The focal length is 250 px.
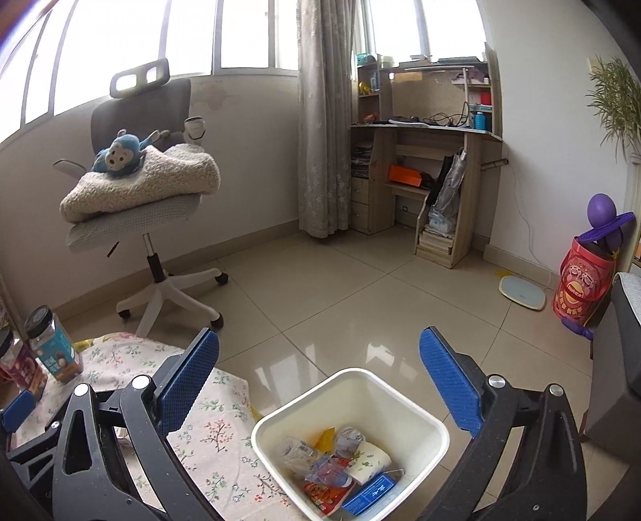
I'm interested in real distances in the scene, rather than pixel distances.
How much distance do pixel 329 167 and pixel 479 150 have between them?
840 mm

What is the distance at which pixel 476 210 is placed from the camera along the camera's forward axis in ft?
4.009

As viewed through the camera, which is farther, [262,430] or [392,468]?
[392,468]

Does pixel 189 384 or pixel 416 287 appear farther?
pixel 416 287

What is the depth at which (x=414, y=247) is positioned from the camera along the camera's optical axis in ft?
4.644

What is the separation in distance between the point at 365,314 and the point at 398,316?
5.06 inches

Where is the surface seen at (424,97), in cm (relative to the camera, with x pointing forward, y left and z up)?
(125.3, -67.6, 107.8)

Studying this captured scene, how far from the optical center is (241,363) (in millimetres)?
711

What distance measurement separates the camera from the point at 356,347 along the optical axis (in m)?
0.767

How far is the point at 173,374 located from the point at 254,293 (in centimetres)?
101.8

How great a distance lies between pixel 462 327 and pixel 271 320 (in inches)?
28.46

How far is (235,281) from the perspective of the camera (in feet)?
3.736

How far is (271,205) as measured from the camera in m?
1.499

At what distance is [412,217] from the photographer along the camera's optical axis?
1666 millimetres

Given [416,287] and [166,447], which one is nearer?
[166,447]

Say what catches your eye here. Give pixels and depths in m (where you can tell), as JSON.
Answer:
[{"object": "cluttered study desk", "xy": [424, 168], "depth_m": 1.404}, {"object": "swivel chair", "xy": [148, 110], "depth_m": 0.727}, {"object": "plush monkey", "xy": [116, 154]}]

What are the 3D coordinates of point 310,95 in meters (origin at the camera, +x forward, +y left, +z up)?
(1.095, 0.057, 0.882)

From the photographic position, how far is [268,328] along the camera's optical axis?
0.860 metres
